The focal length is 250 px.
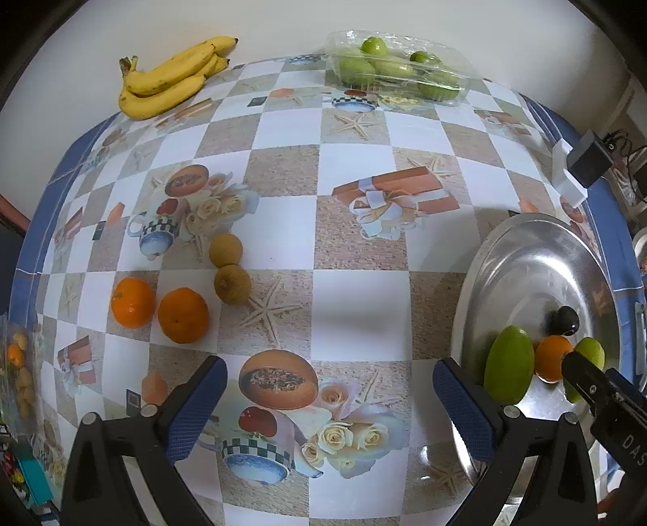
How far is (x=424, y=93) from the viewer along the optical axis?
219mm

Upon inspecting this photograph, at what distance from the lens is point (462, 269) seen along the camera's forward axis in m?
0.169

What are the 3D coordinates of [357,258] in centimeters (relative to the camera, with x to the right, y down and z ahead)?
(2.1, -1.8, 17.4)

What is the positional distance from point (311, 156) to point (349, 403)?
0.656 ft

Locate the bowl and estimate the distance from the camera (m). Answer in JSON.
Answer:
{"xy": [526, 259], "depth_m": 0.165}

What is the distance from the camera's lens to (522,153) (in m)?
0.207

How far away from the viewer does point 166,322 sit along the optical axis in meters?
0.136

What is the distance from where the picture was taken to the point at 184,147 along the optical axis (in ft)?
0.713

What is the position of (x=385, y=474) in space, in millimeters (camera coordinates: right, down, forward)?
(40, 129, 130)

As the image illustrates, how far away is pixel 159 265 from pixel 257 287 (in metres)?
0.099

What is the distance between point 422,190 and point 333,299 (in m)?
0.119

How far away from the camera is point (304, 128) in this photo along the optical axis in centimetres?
21.2

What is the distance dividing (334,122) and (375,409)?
10.04 inches

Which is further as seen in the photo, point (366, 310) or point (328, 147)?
point (328, 147)

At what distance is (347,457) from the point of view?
0.444 feet

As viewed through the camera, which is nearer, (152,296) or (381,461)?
(381,461)

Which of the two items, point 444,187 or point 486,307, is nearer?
point 486,307

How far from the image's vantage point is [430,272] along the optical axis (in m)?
0.169
